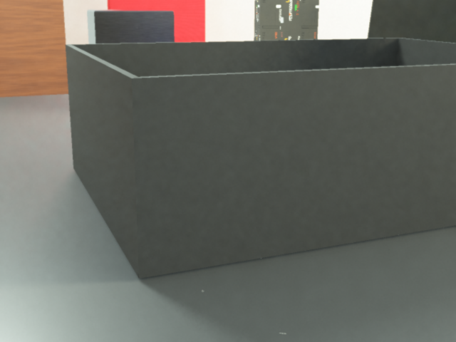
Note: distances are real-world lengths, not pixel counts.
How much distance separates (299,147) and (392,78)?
0.079 meters

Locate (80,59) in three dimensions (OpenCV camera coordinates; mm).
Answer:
(-118, -90, 482)

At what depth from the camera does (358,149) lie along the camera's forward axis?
39.7cm

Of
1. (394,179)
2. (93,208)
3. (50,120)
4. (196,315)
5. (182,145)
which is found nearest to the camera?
(196,315)

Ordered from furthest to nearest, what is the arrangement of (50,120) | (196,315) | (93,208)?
(50,120), (93,208), (196,315)

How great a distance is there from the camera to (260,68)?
634 millimetres

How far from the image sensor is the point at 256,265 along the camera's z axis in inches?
15.07

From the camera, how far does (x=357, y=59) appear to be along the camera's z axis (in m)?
0.677

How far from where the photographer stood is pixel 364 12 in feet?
11.330

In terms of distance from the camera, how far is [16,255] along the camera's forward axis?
1.295 feet

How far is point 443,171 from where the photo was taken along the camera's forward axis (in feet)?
1.413

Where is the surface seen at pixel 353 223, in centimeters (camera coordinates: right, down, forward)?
(8.6, 3.6, 41.2)

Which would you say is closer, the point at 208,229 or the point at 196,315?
the point at 196,315

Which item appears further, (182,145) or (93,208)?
(93,208)

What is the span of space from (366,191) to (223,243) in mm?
108

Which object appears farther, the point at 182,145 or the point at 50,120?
the point at 50,120

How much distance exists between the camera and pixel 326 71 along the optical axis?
0.372m

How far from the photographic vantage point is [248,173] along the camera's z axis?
370 mm

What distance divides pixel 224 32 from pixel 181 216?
3254 millimetres

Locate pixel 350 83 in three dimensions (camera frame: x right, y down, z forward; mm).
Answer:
(78, -56, 381)

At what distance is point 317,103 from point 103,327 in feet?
0.605

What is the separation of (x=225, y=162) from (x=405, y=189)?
0.462 feet

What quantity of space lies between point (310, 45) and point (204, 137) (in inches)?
13.23
